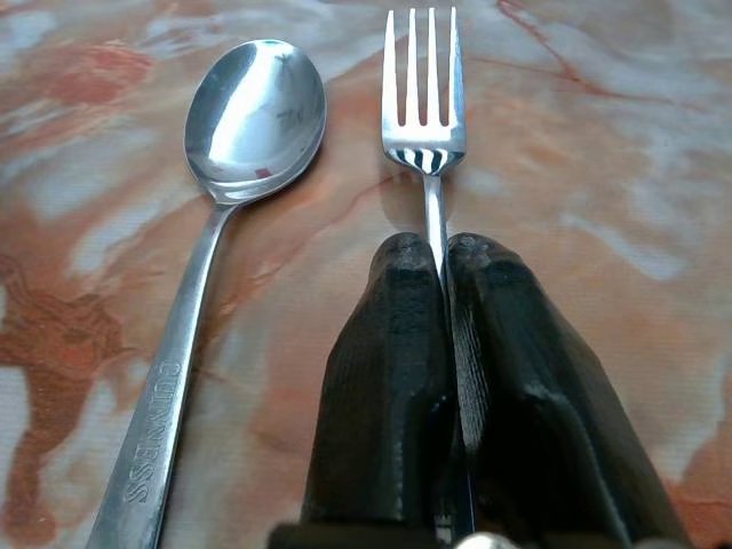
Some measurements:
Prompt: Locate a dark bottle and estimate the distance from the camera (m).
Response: There isn't a dark bottle in this view.

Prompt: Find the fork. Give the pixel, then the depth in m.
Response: (x=424, y=137), 0.119 m

